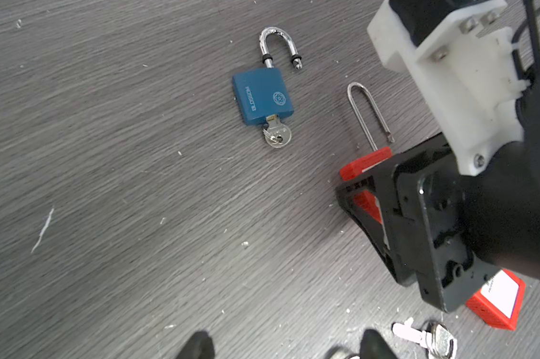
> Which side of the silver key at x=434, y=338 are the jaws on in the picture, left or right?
Left
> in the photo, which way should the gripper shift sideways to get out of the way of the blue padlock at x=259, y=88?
Right
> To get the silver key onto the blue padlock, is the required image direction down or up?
Up
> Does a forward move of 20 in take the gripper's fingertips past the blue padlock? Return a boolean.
True
